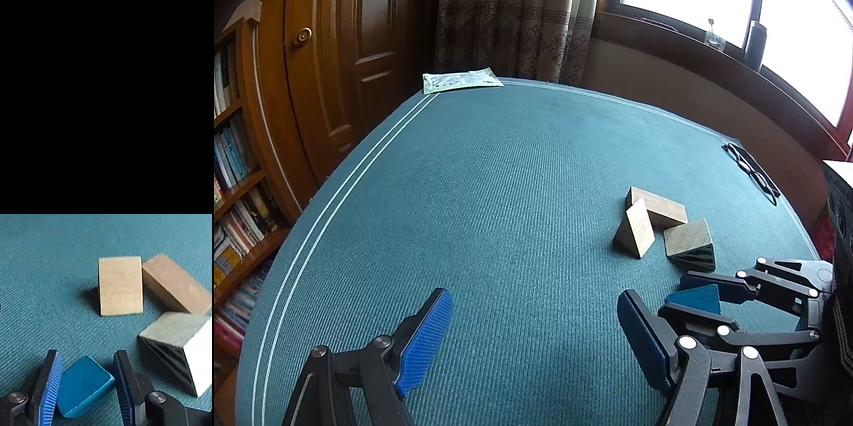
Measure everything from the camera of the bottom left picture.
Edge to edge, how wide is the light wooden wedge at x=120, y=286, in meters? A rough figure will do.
approx. 0.03 meters
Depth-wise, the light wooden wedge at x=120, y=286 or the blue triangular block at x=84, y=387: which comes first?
the blue triangular block
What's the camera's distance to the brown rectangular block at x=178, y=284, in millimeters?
approx. 146 millimeters
